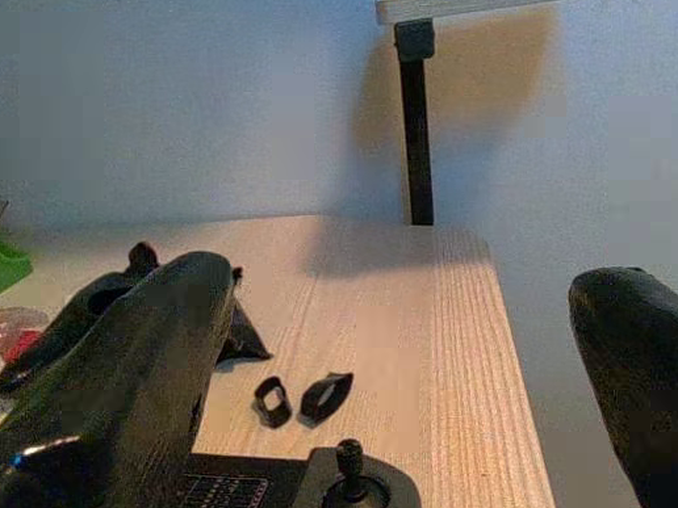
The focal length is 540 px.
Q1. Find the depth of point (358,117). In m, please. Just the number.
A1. 0.507

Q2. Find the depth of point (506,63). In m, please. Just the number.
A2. 0.458

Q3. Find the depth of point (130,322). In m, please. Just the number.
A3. 0.071

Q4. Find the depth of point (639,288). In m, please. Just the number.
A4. 0.083

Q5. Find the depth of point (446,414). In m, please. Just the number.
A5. 0.255

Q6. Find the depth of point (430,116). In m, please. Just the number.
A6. 0.487

